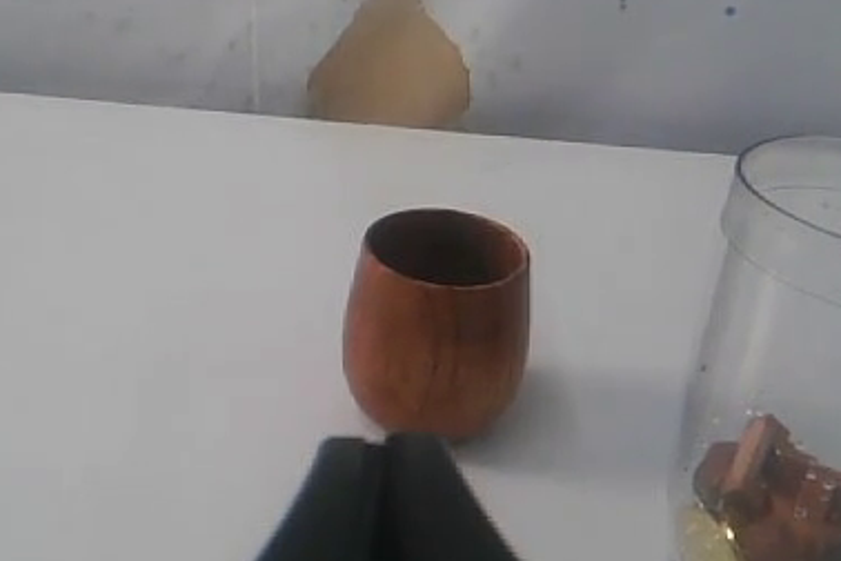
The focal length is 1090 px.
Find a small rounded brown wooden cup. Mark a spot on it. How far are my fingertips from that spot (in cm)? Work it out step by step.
Where the fingertips would meet: at (380, 497), depth ≈ 12.0 cm
Small rounded brown wooden cup: at (437, 319), depth ≈ 39.8 cm
Forward = object depth − fingertip depth = 39.8 − 12.0 = 27.8 cm
Right of the fingertips ≈ 2.5 cm
Down from the fingertips ≈ 1.0 cm
Total distance = √(forward² + right² + down²) = √(27.8² + 2.5² + 1.0²) = 27.9 cm
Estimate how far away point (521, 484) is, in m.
0.418
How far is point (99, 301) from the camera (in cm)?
51.1
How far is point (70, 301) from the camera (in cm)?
51.1
